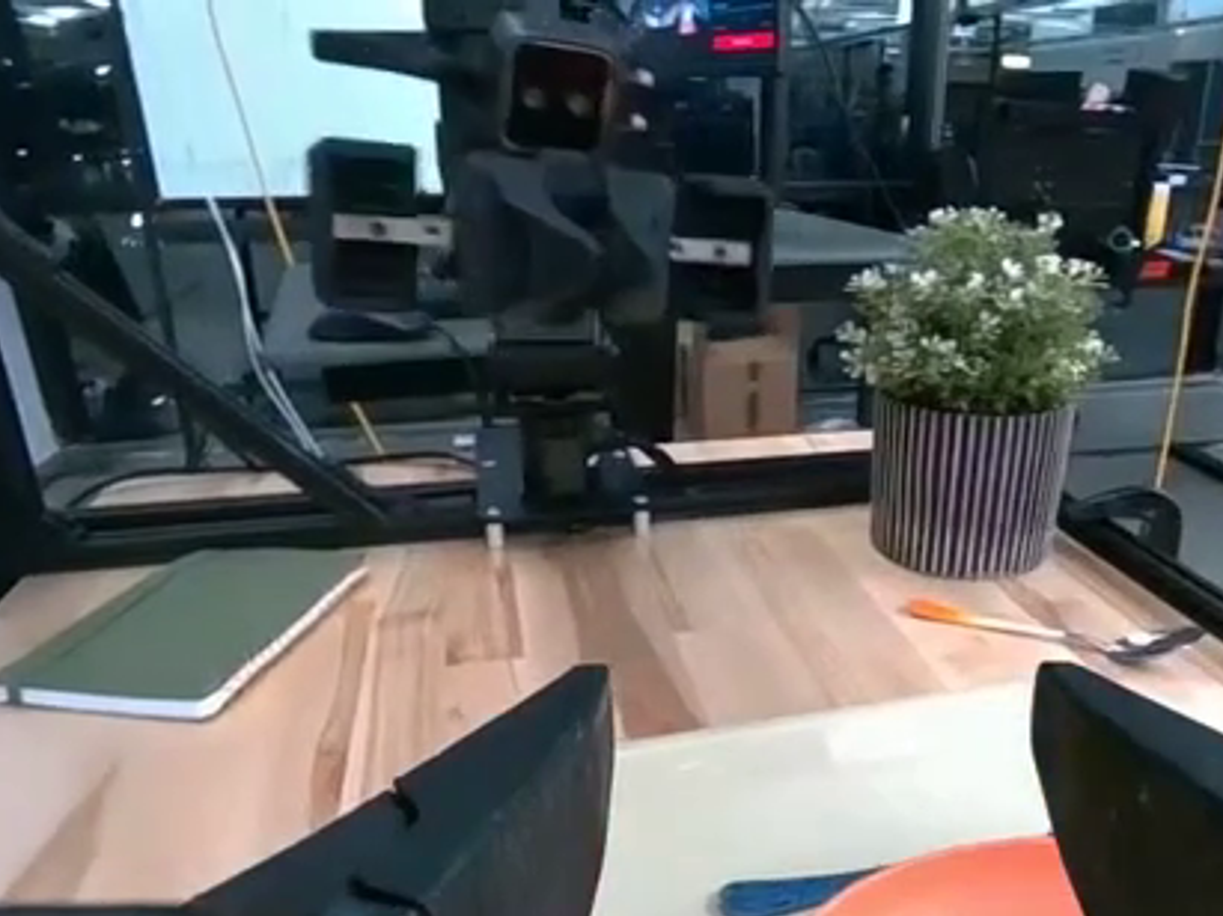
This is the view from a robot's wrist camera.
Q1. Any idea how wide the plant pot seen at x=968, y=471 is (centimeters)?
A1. 13.1 cm.

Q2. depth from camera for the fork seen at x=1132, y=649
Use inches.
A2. 23.2 in.

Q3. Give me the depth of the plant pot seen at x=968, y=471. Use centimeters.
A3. 66.4 cm.

